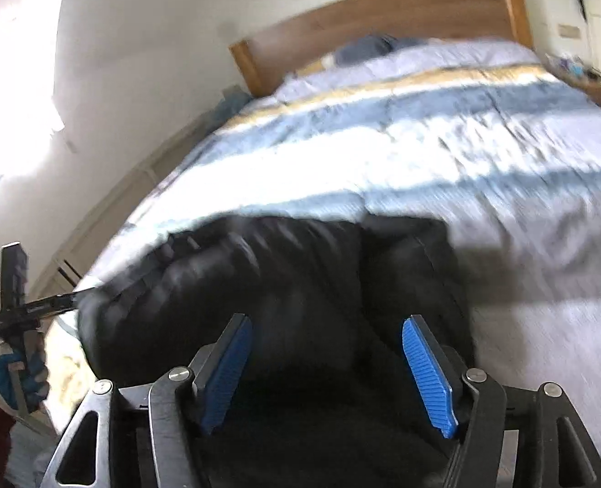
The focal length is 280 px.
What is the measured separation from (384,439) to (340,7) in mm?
1783

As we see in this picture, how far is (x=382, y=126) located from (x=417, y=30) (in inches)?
40.89

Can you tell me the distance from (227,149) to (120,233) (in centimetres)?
53.8

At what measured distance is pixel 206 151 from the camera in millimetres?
1221

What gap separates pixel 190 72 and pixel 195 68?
0.173ft

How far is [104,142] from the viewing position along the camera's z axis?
1.253 metres

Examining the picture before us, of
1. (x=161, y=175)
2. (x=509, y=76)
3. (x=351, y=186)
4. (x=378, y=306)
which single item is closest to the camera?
(x=378, y=306)

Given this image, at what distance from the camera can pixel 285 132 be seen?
916 mm

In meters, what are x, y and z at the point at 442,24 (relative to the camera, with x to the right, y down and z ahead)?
(0.721, -1.187, 1.015)

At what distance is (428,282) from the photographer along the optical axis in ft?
0.716

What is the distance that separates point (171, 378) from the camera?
0.069 m

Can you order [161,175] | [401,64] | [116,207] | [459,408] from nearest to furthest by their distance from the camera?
[459,408] < [401,64] < [116,207] < [161,175]

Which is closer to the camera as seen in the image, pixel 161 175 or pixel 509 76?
pixel 509 76

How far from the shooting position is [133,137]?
1431 mm

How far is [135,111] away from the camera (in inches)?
55.13

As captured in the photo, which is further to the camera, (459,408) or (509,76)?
(509,76)

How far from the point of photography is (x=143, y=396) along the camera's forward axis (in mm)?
66

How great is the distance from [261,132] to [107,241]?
1.058m

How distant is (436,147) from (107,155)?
163.4 centimetres

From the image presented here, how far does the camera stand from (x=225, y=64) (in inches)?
65.03

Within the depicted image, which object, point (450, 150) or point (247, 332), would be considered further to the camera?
point (450, 150)

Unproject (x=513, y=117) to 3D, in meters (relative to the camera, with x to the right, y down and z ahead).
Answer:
(0.500, -0.308, 0.477)

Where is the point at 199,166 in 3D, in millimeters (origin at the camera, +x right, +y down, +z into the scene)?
(-421, -316, 1077)
